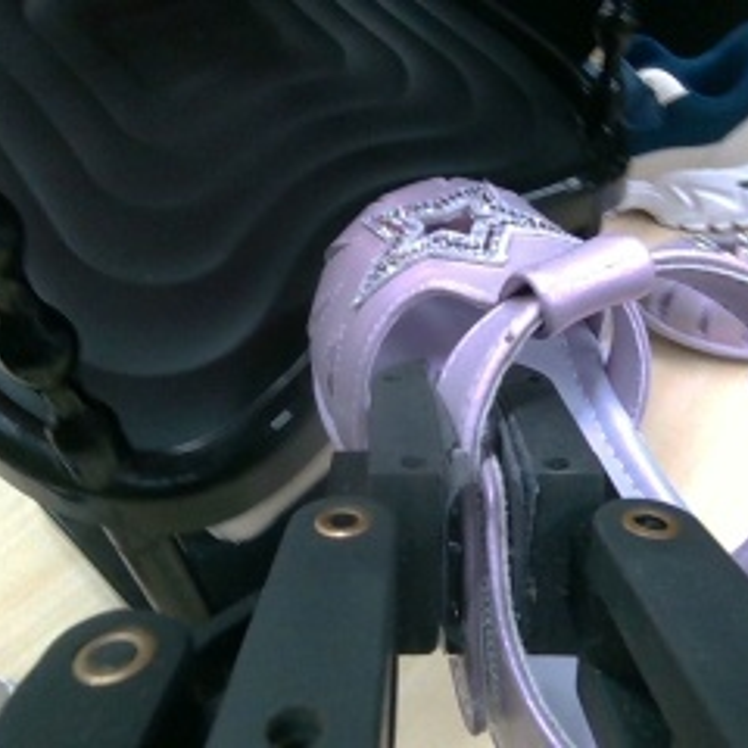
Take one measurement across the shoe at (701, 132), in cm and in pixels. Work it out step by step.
True size ≈ 10.1 cm
Edge pixels: (701, 57), (701, 229)
Apparent size = 229 - 57 = 172 px
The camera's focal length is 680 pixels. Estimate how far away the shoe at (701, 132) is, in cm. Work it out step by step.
Depth = focal length × true size / apparent size = 680 × 10.1 / 172 = 39.9 cm
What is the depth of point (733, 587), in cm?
6.2
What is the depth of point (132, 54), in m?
0.243
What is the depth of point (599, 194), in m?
0.258
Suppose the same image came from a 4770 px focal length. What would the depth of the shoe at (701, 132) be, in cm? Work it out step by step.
Depth = focal length × true size / apparent size = 4770 × 10.1 / 172 = 280.1 cm
